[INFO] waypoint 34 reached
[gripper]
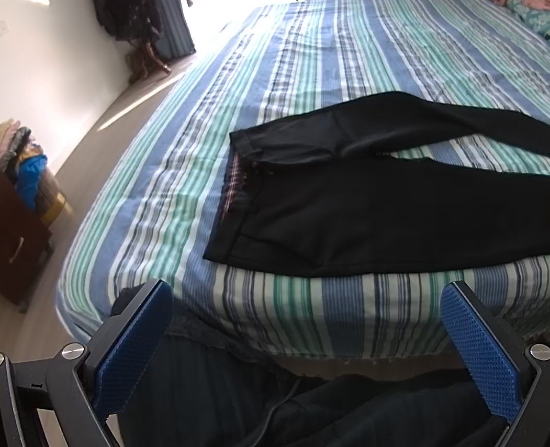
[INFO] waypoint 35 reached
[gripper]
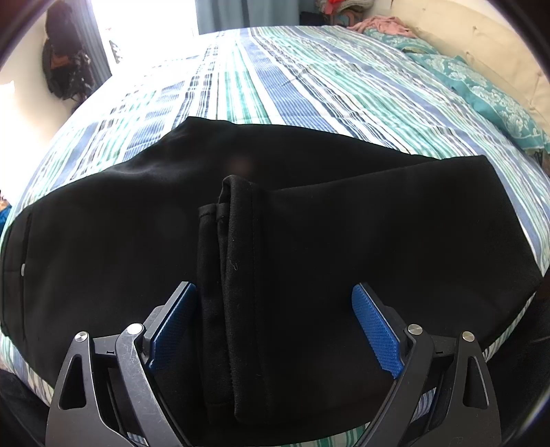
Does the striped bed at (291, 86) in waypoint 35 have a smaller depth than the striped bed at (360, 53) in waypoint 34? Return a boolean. true
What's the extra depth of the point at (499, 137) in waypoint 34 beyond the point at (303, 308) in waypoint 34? ~112 millimetres
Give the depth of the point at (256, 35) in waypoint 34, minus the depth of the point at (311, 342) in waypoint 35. 1092 millimetres
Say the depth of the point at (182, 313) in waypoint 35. ~90 millimetres
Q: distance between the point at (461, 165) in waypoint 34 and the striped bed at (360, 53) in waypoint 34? ~609 millimetres
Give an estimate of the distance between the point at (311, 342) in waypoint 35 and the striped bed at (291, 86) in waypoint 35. ~357 millimetres
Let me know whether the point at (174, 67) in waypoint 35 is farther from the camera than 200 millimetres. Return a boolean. true
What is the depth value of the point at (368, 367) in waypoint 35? ~88 millimetres
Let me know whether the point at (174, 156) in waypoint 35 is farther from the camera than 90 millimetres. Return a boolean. true
